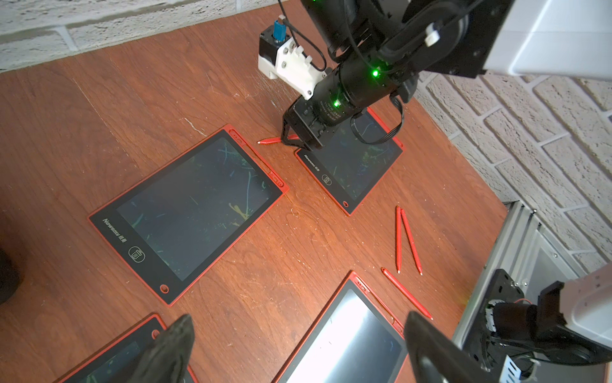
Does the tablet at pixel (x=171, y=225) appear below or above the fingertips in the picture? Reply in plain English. In the picture, the tablet at pixel (x=171, y=225) is above the fingertips.
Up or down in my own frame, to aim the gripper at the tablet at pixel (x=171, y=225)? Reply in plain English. You'd move down.
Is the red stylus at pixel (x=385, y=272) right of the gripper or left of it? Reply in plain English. Going by the photo, right.
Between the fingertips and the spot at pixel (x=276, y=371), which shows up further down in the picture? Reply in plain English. In the picture, the spot at pixel (x=276, y=371) appears further down.
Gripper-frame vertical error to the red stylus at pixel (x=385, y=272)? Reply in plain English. Move 17.9 centimetres down.
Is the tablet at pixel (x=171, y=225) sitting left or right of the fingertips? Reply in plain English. Should be left.
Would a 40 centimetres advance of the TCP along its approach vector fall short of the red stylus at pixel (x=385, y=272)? No.
